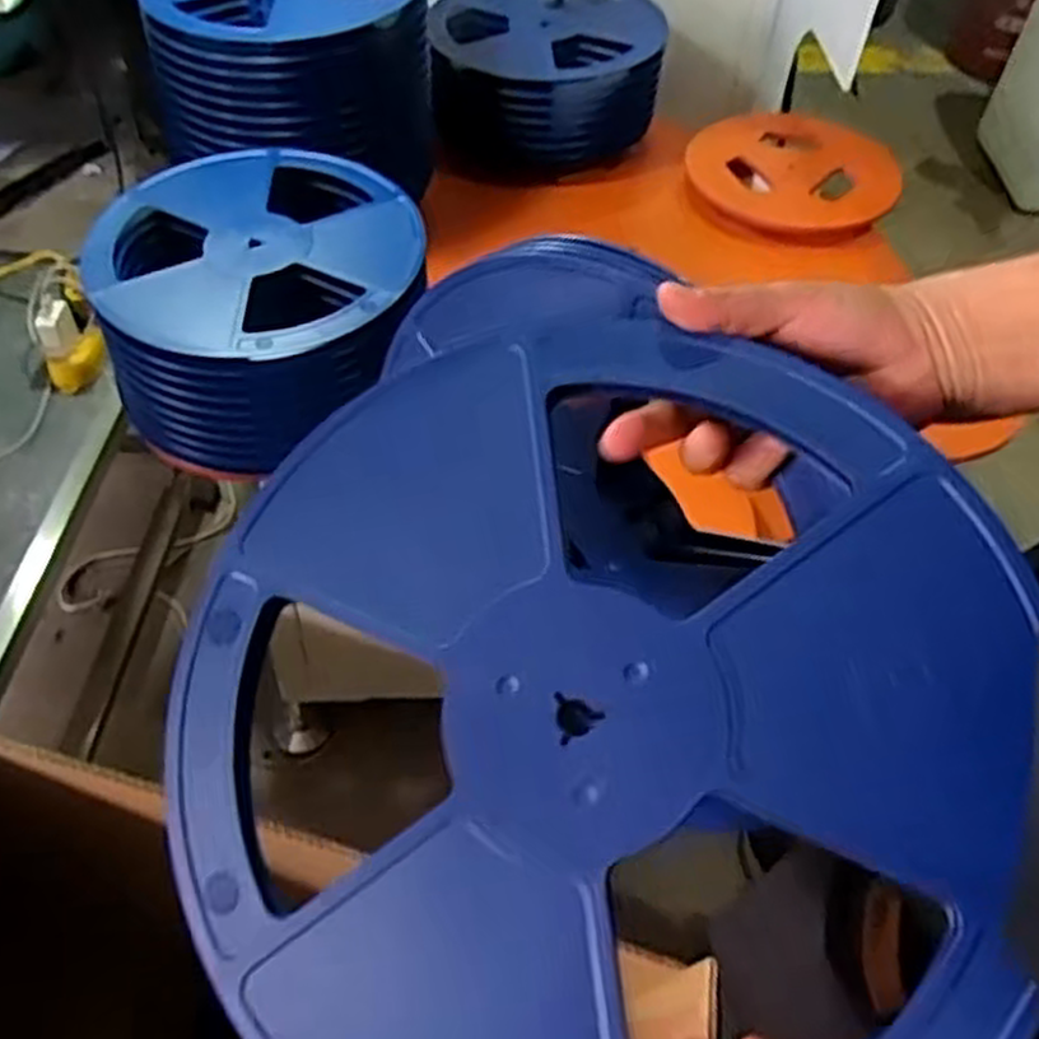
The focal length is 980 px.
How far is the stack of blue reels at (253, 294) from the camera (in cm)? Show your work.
Edges: (81, 286), (426, 286)
Physical span ≈ 34.4 cm
Span in the image = 426 − 81 = 345 px
Distance = focal length × physical span ÷ span in the image = 980 × 34.4 ÷ 345 = 97.7 cm
